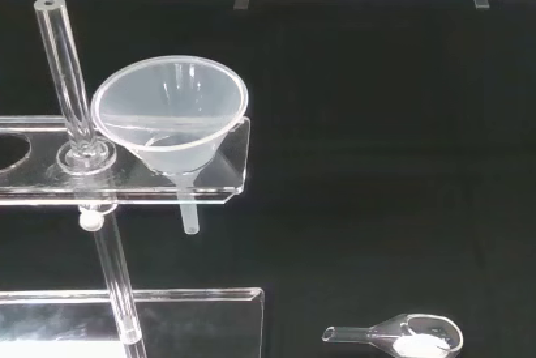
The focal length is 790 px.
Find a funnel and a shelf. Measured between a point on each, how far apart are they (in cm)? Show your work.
Funnel: pixel (167, 113), depth: about 50.5 cm
Shelf: pixel (38, 171), depth: about 48.5 cm
Difference in the image plane: about 8.2 cm
Depth difference = 50.5 - 48.5 = 2.0 cm
Distance = sqrt(difference in the image plane^2 + depth difference^2) = sqrt(8.2^2 + 2.0^2) = 8.4 cm
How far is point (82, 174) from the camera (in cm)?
48.4
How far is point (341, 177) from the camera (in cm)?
76.9
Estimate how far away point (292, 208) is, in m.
0.73
